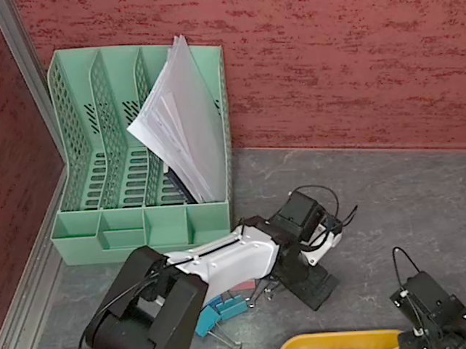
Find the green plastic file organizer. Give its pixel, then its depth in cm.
(117, 189), 113.4 cm
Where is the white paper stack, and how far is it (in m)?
(181, 119), 0.957 m
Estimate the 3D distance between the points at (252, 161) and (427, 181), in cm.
40.0
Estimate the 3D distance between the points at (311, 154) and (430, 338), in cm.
61.5
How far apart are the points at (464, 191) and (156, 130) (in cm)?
67.5
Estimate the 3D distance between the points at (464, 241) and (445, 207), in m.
0.093
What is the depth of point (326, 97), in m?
1.150
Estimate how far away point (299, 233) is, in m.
0.796
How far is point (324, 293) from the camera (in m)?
0.891
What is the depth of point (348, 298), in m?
0.992
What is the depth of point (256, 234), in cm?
70.9
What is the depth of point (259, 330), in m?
0.951
